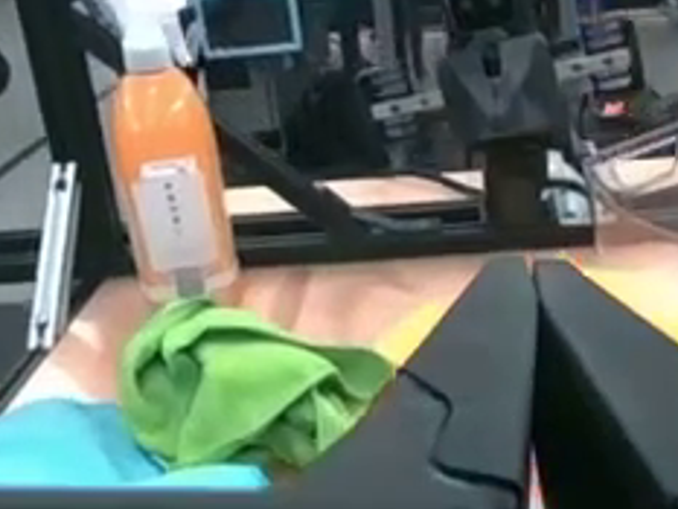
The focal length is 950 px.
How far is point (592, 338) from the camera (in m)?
0.084
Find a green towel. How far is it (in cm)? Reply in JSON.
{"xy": [245, 397], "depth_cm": 51.8}
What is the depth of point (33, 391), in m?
0.646
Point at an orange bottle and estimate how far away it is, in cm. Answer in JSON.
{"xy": [161, 129], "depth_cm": 68.1}
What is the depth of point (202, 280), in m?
0.710
